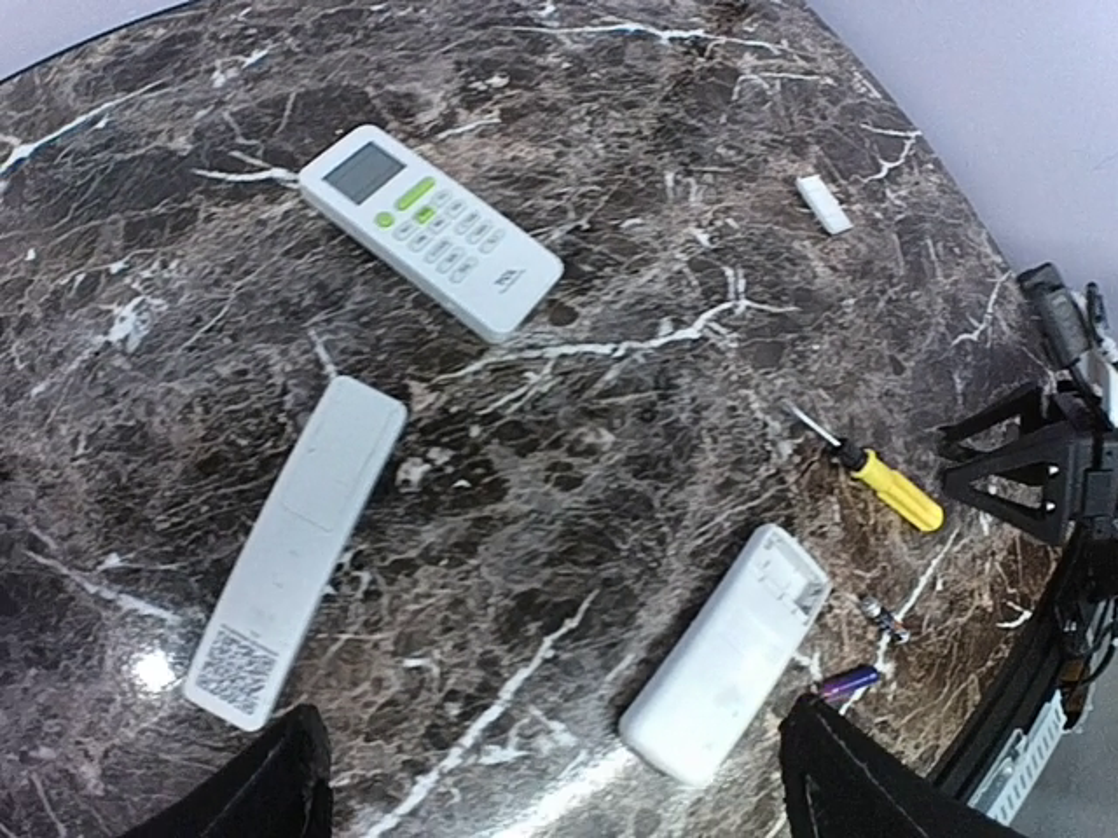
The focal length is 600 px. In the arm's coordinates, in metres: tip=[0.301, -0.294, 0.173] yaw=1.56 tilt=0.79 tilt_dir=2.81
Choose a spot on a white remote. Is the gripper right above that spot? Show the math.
White remote: at (254, 636)
Where the gripper would land: (441, 665)
Error right in the image ≈ -0.076 m
Error up in the image ≈ 0.009 m
Image right, in the arm's axes = (cos(yaw), sin(yaw)) = (cos(1.56), sin(1.56)) = (0.011, 1.000)
Image up, in the arm's axes = (-sin(yaw), cos(yaw)) = (-1.000, 0.011)
Move = error right × image right + error up × image up = -0.076 × (0.011, 1.000) + 0.009 × (-1.000, 0.011) = (-0.010, -0.076) m
Goal = tip + move = (0.301, -0.294) + (-0.010, -0.076) = (0.291, -0.370) m
Length of the move = √((-0.010)² + (-0.076)²) = 0.077 m
Lined up (within 0.02 m)? 0.077 ≥ 0.02, so no
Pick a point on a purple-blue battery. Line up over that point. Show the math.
Purple-blue battery: at (844, 685)
Where the gripper would land: (441, 665)
Error right in the image ≈ 0.214 m
Error up in the image ≈ -0.029 m
Image right, in the arm's axes = (cos(yaw), sin(yaw)) = (cos(1.56), sin(1.56)) = (0.011, 1.000)
Image up, in the arm's axes = (-sin(yaw), cos(yaw)) = (-1.000, 0.011)
Move = error right × image right + error up × image up = 0.214 × (0.011, 1.000) + (-0.029) × (-1.000, 0.011) = (0.031, 0.214) m
Goal = tip + move = (0.301, -0.294) + (0.031, 0.214) = (0.332, -0.080) m
Length of the move = √(0.031² + 0.214²) = 0.216 m
Lined up before moving (within 0.02 m)? 0.216 ≥ 0.02, so no
